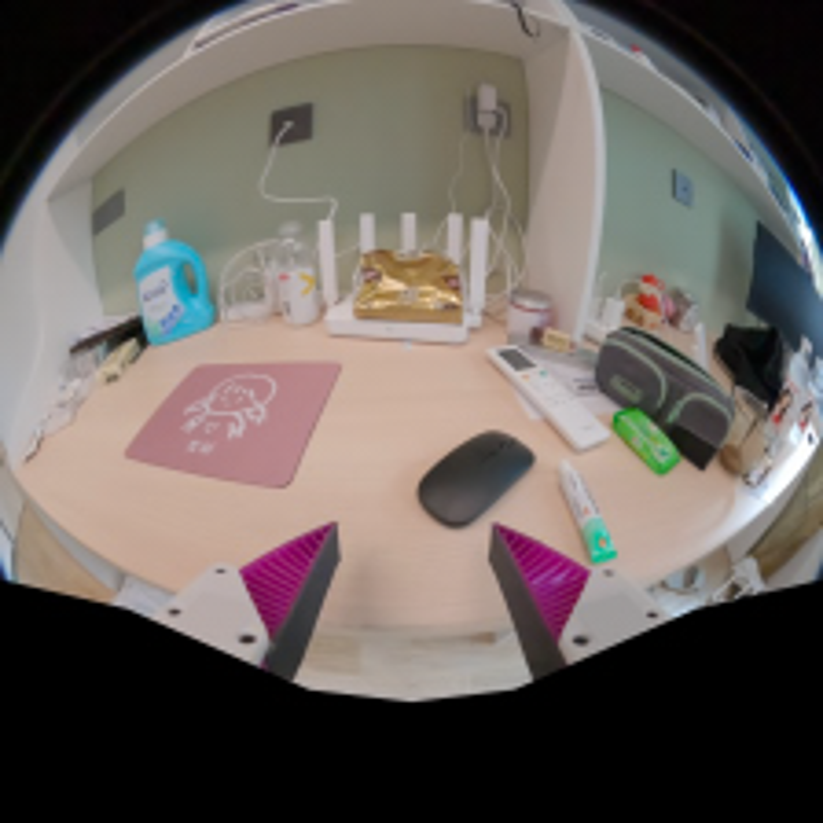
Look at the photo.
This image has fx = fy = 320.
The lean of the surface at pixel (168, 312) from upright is 1°.
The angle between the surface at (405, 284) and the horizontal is 58°.
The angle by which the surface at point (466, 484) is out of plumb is 79°.
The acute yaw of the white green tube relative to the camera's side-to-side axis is 80°.
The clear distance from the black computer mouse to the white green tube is 2.6cm.
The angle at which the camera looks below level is 39°.
